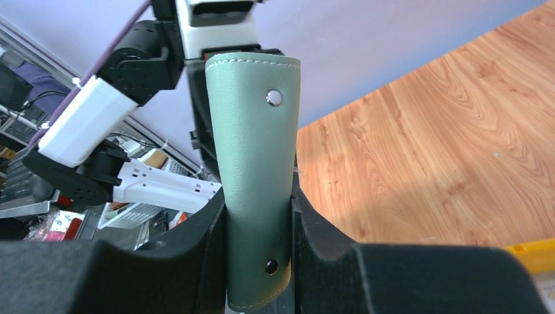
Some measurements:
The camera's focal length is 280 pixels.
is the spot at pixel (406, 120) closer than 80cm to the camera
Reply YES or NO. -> YES.
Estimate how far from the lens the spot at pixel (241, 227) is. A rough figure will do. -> 11cm.
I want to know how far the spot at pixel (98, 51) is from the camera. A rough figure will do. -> 63cm.
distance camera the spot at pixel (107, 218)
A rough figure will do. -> 96cm.
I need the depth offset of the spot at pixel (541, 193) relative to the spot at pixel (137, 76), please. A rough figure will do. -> 9cm.
